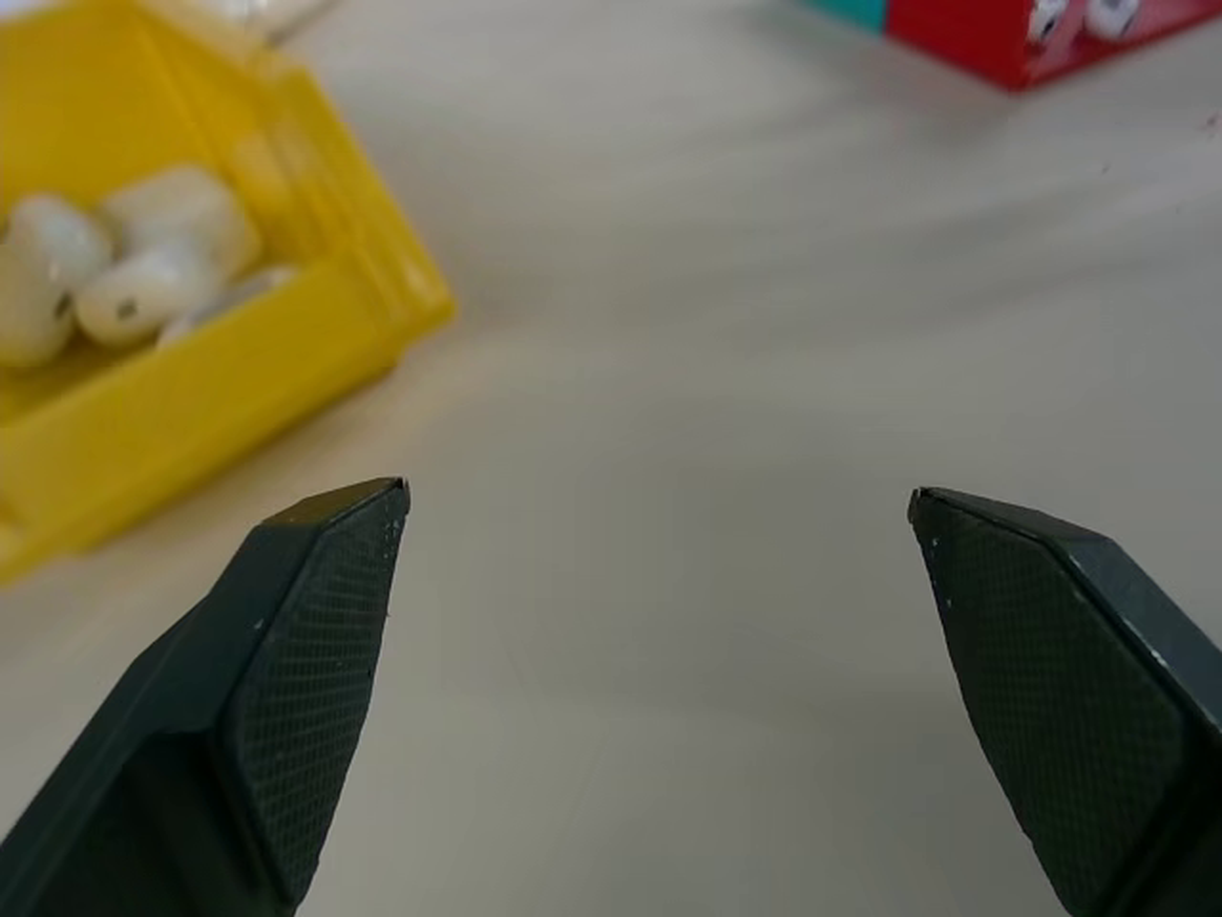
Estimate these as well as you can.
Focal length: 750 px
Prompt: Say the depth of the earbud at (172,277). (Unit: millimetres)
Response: I'd say 224 millimetres.

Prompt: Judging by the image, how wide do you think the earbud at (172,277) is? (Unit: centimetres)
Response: Somewhere near 2.2 centimetres.

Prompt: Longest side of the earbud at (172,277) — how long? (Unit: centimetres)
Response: It measures roughly 4.2 centimetres.

